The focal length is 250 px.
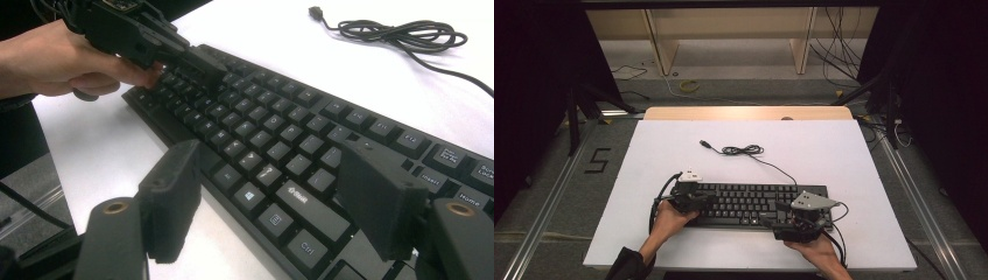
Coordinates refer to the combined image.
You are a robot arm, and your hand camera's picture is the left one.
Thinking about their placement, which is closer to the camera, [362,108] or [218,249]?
[218,249]

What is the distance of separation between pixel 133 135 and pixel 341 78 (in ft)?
0.74

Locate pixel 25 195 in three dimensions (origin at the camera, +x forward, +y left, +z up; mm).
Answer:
(1171, 1032, -258)

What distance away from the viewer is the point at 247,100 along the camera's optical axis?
229 mm

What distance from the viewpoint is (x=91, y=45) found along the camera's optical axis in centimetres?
21.9

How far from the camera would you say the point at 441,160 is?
148 mm

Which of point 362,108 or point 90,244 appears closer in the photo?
point 90,244

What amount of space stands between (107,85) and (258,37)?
8.33 inches

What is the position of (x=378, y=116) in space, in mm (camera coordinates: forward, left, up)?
(183, -96, 16)

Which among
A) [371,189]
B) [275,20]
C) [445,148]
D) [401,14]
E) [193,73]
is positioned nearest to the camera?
[371,189]

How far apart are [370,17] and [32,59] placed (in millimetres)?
380

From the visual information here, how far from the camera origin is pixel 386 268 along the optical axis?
11.9cm

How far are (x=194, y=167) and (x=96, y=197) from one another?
0.587 ft

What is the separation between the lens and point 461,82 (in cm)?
21.8

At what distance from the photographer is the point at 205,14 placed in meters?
0.48

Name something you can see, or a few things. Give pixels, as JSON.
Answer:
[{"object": "cable", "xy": [402, 32]}]

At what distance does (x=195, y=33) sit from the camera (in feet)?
1.39

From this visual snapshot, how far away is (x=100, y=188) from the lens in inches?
8.95
